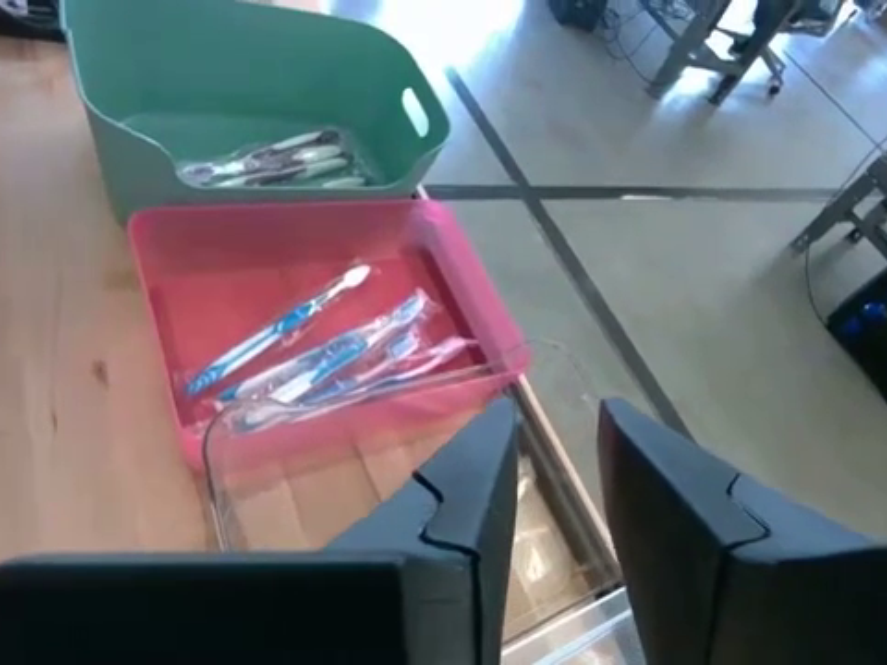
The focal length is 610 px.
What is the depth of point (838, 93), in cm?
460.3
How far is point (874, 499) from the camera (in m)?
2.016
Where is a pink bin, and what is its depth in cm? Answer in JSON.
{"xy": [233, 259], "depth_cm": 48.0}
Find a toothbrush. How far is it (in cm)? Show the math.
Position in the image: (287, 324)
Edges: (187, 390), (369, 268)
Size in the image = √((369 − 187)² + (390 − 268)²) = 219 px
Actual size ≈ 17.8 cm
Depth = focal length × actual size / size in the image = 610 × 17.8 / 219 = 49.6 cm
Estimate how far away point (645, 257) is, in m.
2.323
